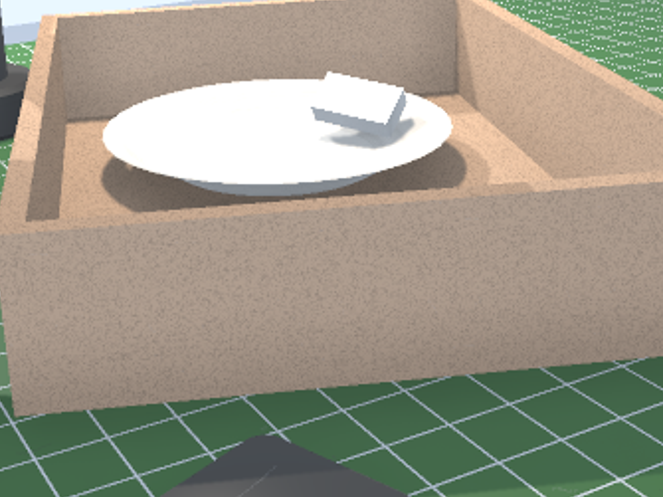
distance from camera to the block at (359,103) = 70 cm
measured depth of the spot at pixel (382,80) = 82 cm
the spot at pixel (656,327) camera range = 47 cm
the spot at pixel (586,183) compared to the spot at pixel (264,480), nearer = the spot at pixel (264,480)
the spot at pixel (596,149) compared to the spot at pixel (452,496), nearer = the spot at pixel (452,496)
line length the spot at pixel (264,480) to the block at (359,103) = 36 cm
